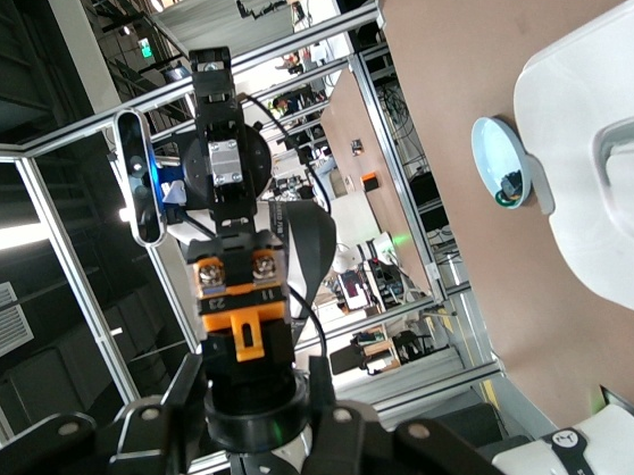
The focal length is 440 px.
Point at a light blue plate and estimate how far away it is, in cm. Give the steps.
Position in the image: (499, 156)
Opposite edges: (484, 117), (519, 205)
Size in pixels = √((519 - 484)² + (205 - 117)²) = 95 px
Real size ≈ 18.2 cm
Distance from the camera = focal length · real size / size in pixels = 440 · 18.2 / 95 = 84.3 cm
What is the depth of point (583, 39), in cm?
32.0
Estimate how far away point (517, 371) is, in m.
1.235
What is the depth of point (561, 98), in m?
0.366
